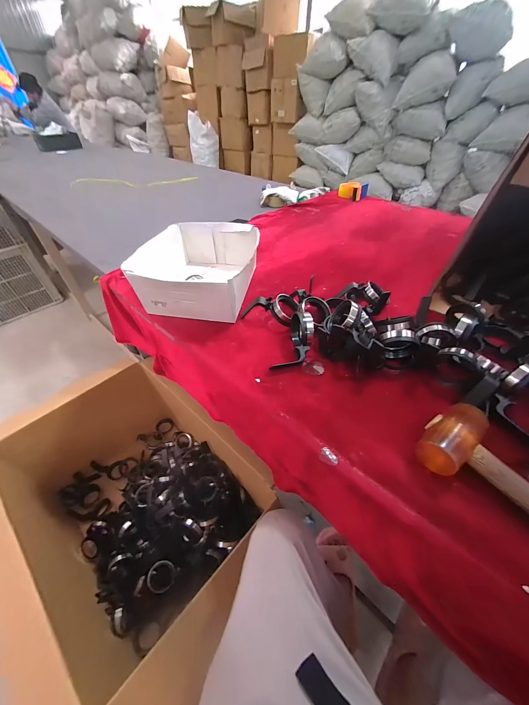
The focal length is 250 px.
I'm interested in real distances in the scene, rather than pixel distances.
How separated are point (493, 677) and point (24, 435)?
1.178m

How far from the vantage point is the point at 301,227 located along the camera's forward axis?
1.018m

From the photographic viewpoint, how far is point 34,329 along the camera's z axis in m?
1.636

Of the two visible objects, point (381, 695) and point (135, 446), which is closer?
point (381, 695)

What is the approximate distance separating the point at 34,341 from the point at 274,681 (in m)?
1.957

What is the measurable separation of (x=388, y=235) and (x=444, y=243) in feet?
0.669

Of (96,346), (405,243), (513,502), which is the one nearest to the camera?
(513,502)

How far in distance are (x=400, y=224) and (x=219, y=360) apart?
943mm

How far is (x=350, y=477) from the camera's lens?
1.160 feet

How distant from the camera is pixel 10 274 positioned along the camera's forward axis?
154.7 centimetres

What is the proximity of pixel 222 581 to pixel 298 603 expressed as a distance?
0.657ft

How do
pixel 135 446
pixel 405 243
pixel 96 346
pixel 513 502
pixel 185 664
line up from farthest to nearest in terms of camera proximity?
pixel 96 346 → pixel 135 446 → pixel 405 243 → pixel 185 664 → pixel 513 502

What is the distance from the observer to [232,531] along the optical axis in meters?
0.808

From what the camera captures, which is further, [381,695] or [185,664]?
[381,695]

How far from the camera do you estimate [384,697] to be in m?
0.586

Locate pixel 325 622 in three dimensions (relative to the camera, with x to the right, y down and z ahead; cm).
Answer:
(8.8, 38.9, 36.7)

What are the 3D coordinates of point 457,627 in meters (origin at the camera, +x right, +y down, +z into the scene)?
(0.256, 0.364, 0.336)

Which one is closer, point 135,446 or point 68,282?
point 135,446

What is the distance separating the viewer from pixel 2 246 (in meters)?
1.466

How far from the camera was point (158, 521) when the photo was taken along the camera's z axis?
75.2cm

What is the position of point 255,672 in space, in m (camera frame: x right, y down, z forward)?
(-0.012, 0.413, 0.328)

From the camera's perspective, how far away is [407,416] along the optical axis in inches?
16.35

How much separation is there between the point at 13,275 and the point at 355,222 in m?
1.984
